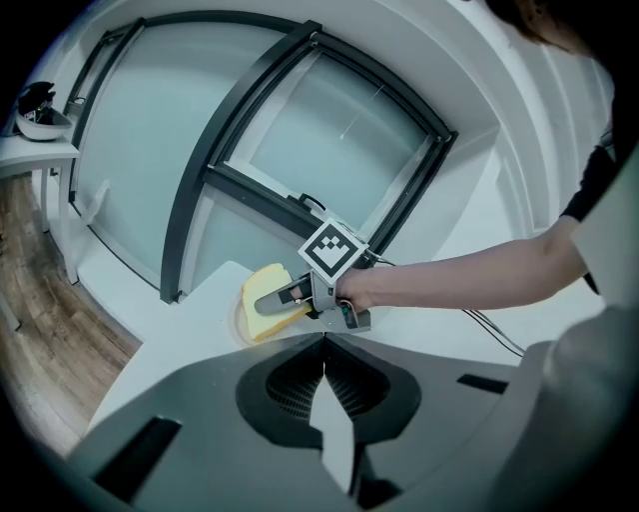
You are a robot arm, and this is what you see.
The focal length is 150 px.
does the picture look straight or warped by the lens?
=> it looks warped, with curved lines and dark corners like a fisheye lens.
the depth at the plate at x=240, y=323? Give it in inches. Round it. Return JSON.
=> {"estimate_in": 9}
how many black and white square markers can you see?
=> there's one black and white square marker.
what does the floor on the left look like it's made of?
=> it looks like wood or wood-effect planks.
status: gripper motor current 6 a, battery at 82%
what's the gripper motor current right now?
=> 6 a
